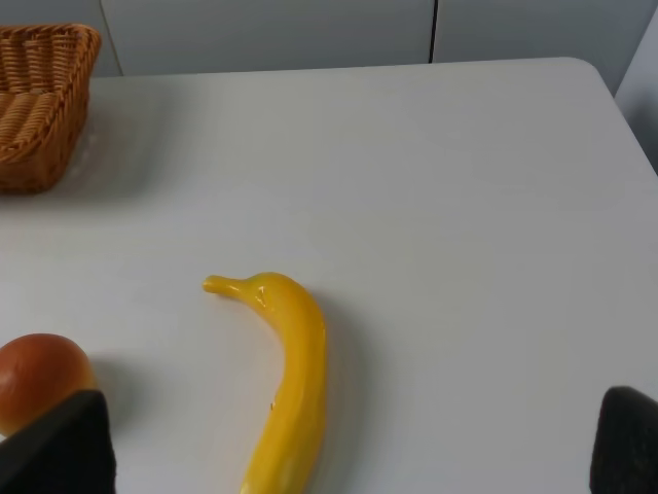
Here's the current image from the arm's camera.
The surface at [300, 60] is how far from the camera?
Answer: Around 727mm.
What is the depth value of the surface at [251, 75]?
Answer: Around 642mm.
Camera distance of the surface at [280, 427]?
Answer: Around 337mm.
